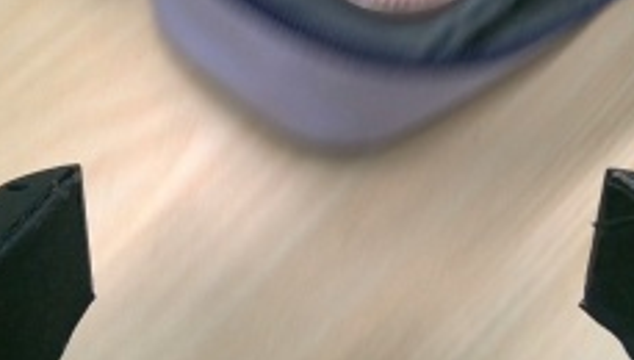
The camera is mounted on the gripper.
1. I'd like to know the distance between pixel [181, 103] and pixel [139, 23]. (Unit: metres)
0.039 metres.
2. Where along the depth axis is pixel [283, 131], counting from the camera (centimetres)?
18.1 centimetres.
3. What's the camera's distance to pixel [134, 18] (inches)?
8.0 inches.
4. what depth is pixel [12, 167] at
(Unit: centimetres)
17.8 centimetres.
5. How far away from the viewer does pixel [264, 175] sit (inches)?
6.9 inches.
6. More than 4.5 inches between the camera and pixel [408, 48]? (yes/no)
Yes.
